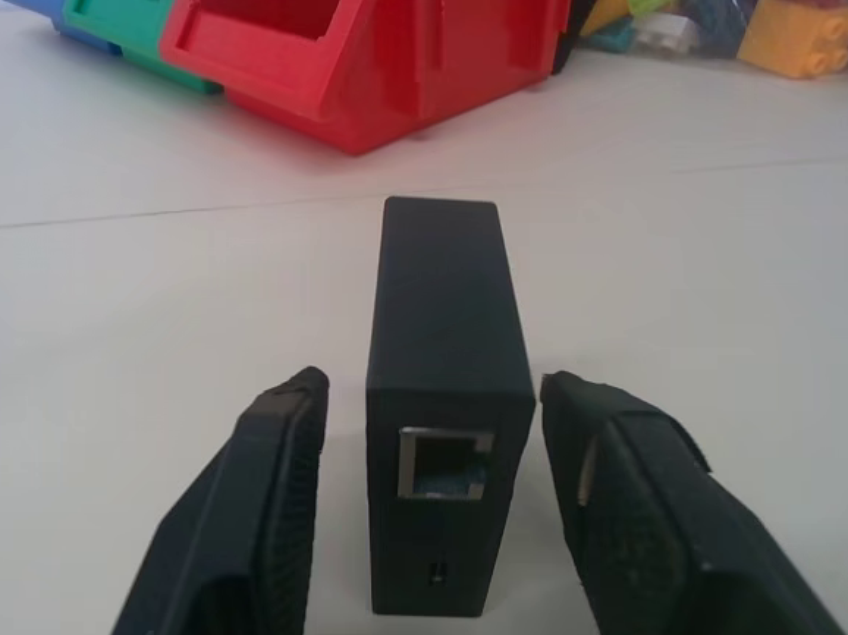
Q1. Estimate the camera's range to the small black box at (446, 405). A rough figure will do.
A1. Roughly 3in from the viewpoint.

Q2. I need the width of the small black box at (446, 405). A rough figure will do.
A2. I'd say 1in.

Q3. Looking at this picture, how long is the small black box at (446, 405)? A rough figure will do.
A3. Somewhere around 3in.

